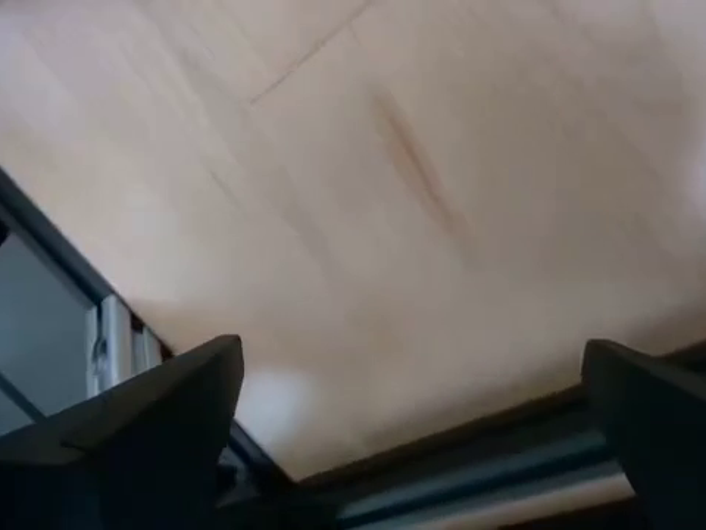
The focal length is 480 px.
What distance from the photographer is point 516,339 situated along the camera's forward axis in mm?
163

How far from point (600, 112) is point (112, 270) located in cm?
18.0

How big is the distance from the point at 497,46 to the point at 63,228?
16.8 cm

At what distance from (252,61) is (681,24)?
0.109 meters

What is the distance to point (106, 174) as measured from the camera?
16.9 centimetres

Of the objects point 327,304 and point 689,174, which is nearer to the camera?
point 689,174

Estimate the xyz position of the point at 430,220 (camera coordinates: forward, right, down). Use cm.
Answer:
(14.8, 2.4, -1.4)

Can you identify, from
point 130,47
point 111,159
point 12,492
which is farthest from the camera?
point 111,159

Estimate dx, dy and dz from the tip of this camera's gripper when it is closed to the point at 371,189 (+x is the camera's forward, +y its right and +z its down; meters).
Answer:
(0.039, -0.009, -0.043)

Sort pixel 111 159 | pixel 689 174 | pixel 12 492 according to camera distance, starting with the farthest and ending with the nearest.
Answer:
pixel 111 159 > pixel 689 174 > pixel 12 492

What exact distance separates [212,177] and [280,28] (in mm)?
53

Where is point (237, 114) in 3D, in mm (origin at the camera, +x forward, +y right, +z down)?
(146, -35, -46)

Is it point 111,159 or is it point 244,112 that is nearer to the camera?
point 244,112

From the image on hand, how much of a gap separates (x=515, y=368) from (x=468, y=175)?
0.246 ft

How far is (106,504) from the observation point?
0.062 metres

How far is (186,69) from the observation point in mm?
143

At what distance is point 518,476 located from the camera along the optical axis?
178 millimetres

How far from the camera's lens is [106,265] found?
191mm

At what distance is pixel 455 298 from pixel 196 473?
3.97 inches

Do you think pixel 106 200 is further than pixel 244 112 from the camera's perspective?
Yes

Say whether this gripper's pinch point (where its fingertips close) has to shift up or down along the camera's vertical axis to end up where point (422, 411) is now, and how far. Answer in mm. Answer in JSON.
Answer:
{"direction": "down", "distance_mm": 40}

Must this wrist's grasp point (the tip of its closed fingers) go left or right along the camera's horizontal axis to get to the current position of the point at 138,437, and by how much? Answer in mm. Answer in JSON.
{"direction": "left", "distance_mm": 45}

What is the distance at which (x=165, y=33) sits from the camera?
13.9 cm

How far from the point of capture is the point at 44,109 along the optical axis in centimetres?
16.1

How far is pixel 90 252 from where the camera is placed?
189 millimetres

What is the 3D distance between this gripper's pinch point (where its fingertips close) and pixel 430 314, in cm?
5.9

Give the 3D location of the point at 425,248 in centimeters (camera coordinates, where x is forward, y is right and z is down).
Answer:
(15.3, 2.4, -0.5)
